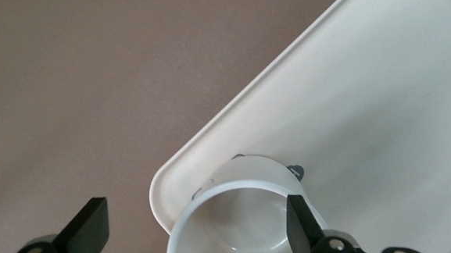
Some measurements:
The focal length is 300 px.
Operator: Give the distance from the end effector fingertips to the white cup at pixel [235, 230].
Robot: 4.0 in.
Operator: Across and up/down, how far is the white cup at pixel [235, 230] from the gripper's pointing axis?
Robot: Right by 1.0 in, down by 2.4 in.
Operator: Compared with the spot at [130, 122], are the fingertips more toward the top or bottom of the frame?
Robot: Bottom.
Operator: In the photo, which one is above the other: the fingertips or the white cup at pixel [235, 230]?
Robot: The fingertips.
